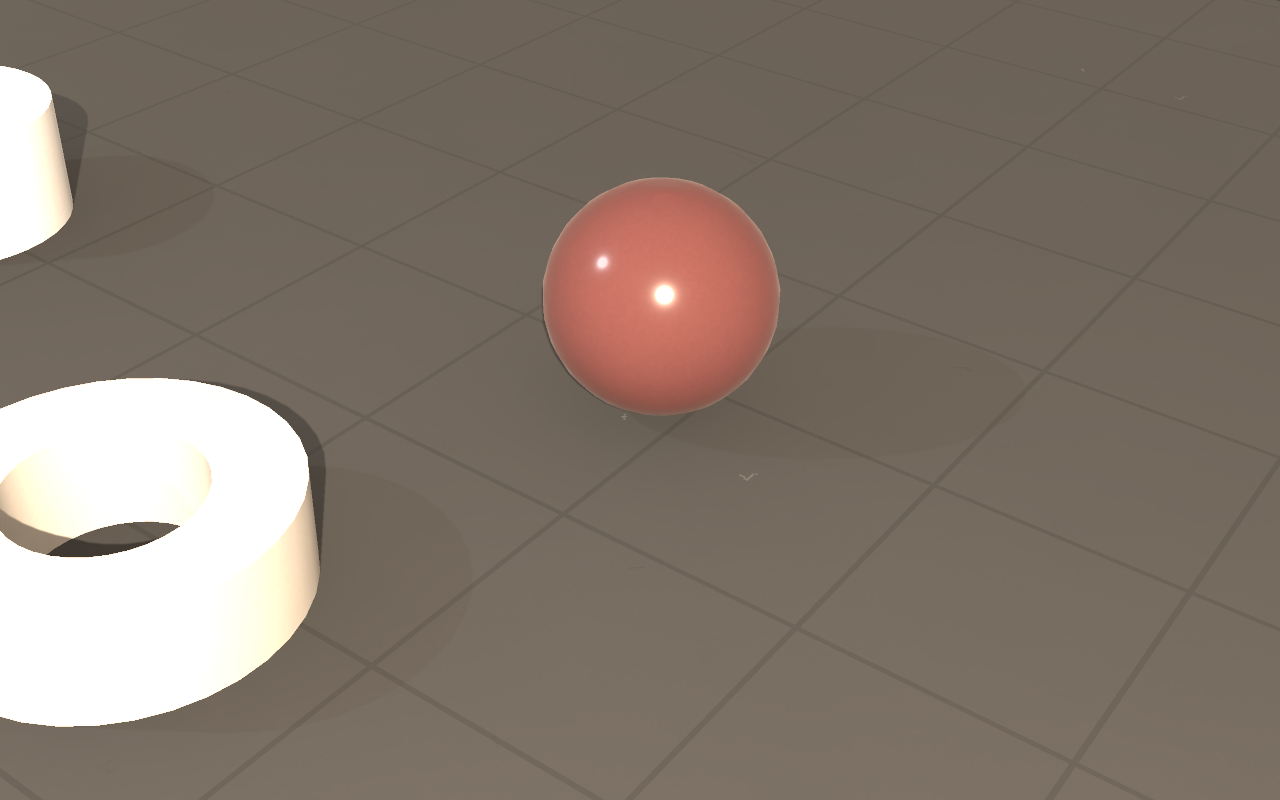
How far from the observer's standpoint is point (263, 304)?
324 millimetres

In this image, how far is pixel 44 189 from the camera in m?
0.34

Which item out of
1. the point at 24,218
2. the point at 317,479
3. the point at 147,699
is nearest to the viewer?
the point at 147,699

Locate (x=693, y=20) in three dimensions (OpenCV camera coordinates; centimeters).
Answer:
(1.5, -10.9, 45.9)

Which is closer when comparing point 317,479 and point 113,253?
point 317,479

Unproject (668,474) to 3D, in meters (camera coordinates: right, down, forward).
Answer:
(0.005, 0.013, 0.280)

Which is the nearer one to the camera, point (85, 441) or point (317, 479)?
point (85, 441)

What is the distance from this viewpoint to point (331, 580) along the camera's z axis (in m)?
0.25

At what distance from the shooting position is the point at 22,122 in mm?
332

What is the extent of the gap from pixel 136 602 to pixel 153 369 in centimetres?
9.2

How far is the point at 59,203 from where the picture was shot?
1.136 feet

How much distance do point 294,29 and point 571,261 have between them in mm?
208

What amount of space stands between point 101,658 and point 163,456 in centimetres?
4.5

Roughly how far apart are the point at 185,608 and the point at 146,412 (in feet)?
0.16

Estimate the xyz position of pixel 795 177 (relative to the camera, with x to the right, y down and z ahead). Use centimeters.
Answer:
(3.7, -5.3, 37.7)

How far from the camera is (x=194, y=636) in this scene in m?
0.23

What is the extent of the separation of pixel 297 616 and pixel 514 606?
0.109 ft

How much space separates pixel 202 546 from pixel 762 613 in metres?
0.09

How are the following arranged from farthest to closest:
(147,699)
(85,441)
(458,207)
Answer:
1. (458,207)
2. (85,441)
3. (147,699)

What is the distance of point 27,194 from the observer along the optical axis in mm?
335

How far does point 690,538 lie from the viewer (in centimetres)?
26.5

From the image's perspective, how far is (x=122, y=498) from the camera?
262mm
